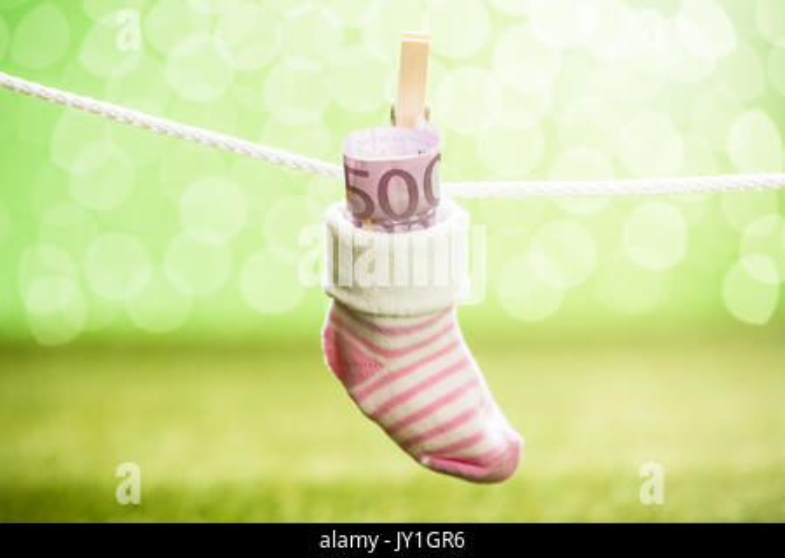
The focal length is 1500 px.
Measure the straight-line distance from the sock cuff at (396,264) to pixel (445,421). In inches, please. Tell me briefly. 2.3 inches
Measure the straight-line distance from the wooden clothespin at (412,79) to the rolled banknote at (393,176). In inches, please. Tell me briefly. 1.3 inches
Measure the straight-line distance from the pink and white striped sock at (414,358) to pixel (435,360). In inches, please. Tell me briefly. 0.3 inches
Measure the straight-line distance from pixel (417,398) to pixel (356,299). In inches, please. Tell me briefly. 1.6 inches
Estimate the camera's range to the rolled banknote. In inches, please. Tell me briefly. 17.8 inches or so.
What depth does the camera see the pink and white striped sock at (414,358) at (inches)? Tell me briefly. Somewhere near 19.3 inches.
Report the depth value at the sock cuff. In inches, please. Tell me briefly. About 18.5 inches from the camera.
